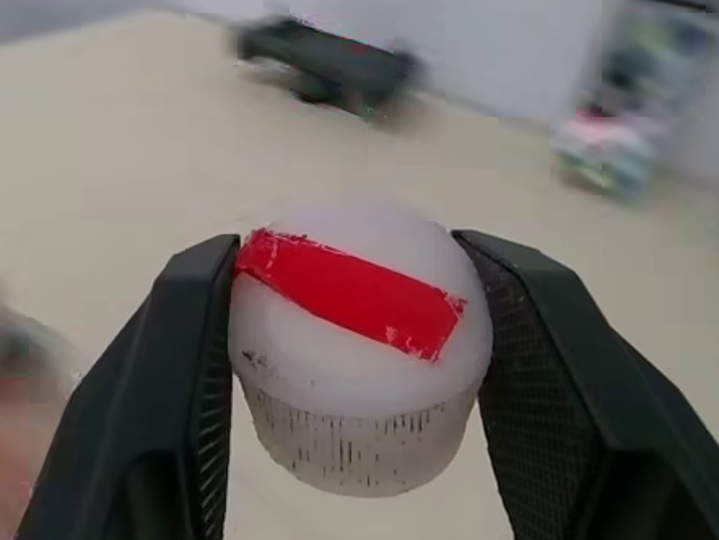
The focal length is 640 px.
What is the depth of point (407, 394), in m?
0.072
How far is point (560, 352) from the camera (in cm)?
6.5
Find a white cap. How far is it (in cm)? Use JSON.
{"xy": [358, 366], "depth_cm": 7.3}
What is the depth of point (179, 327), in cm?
6.9
